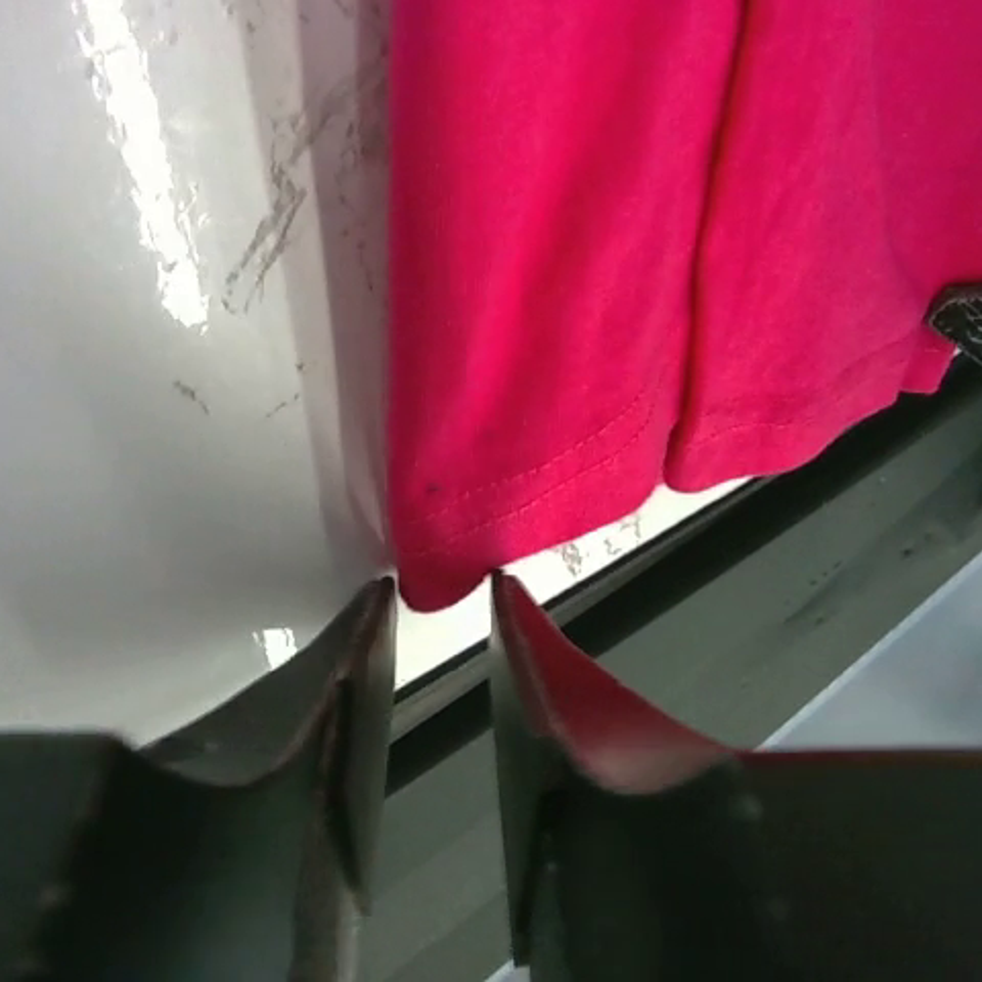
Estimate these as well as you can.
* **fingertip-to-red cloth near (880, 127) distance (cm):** 13.8
